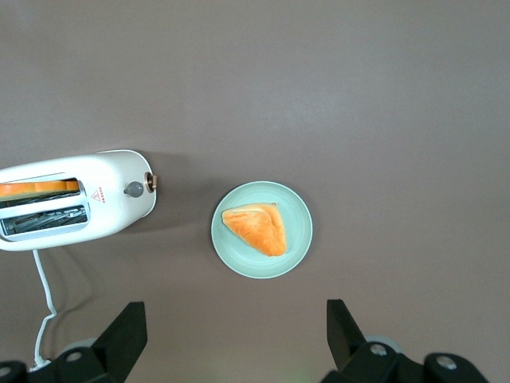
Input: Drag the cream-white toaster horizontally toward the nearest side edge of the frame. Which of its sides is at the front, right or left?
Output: left
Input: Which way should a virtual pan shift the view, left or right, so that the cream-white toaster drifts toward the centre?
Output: left
